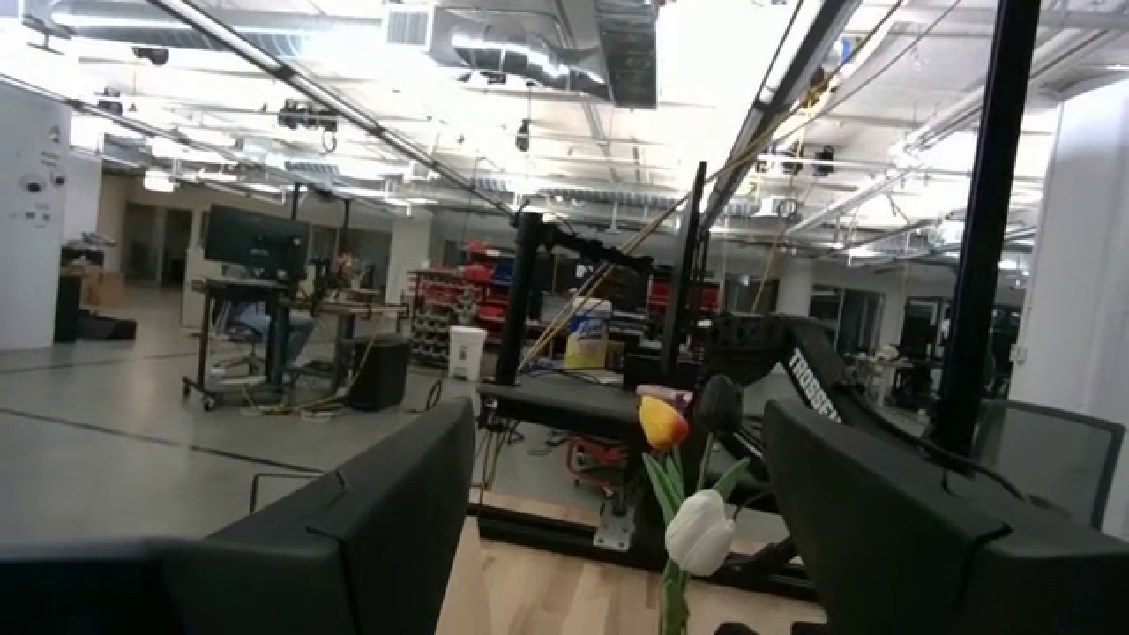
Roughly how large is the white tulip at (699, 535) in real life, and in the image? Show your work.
Actual size ≈ 3.9 cm
Opposite edges: (674, 561), (724, 511)
Size in pixels = √((724 − 674)² + (561 − 511)²) = 71 px
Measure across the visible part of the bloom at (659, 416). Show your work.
Actual size ≈ 4.2 cm
Opposite edges: (649, 395), (673, 444)
Size in pixels = √((673 − 649)² + (444 − 395)²) = 55 px
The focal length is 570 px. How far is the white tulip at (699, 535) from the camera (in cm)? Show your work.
Depth = focal length × actual size / size in pixels = 570 × 3.9 / 71 = 31.3 cm
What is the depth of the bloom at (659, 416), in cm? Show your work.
Depth = focal length × actual size / size in pixels = 570 × 4.2 / 55 = 43.5 cm
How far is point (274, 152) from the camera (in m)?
4.90
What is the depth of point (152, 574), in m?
0.04
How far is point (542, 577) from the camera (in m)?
0.71
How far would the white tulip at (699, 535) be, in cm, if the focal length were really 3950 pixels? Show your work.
Depth = focal length × actual size / size in pixels = 3950 × 3.9 / 71 = 217.0 cm
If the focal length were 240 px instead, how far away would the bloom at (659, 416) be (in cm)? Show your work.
Depth = focal length × actual size / size in pixels = 240 × 4.2 / 55 = 18.3 cm
